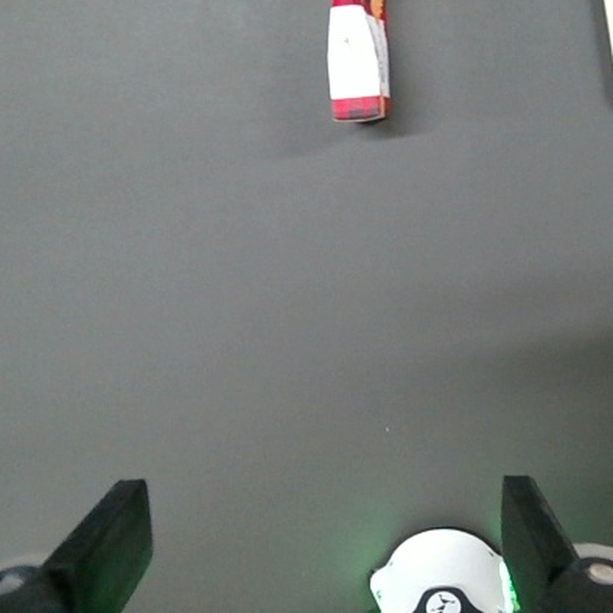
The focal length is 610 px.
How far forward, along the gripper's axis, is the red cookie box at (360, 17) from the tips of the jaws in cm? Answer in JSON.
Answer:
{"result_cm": 38.0}
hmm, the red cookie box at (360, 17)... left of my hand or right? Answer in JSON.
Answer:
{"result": "right"}
